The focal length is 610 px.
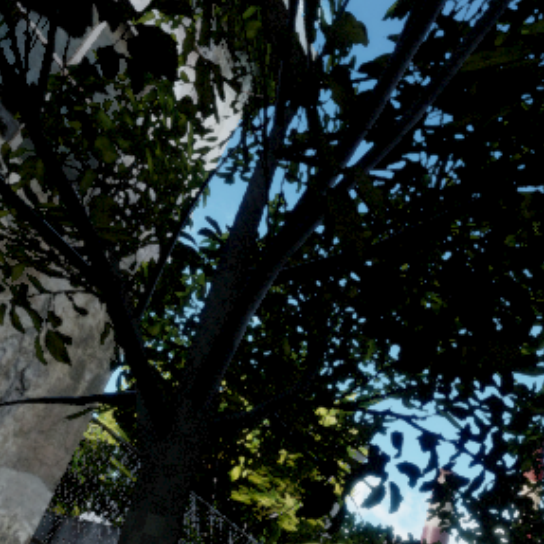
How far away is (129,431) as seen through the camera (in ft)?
37.9

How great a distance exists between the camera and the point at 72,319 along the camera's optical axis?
6.19m

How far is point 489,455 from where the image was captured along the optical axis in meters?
4.13

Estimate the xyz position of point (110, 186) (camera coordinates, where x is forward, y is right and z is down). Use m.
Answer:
(6.29, -1.67, -0.83)

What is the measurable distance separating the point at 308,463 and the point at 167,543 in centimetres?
918

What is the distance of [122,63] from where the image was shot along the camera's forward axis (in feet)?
34.9

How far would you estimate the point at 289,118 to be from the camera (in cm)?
409

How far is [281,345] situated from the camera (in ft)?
17.3

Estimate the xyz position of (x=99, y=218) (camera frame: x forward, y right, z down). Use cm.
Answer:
(389, -111, -32)

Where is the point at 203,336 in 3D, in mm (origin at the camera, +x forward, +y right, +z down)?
(3071, -359, 343)

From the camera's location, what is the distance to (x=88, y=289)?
13.7 feet

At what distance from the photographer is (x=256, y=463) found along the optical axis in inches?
202

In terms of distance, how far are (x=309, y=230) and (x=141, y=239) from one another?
5.16m

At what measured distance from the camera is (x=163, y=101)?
5097mm

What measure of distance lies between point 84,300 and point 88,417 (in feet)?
4.15
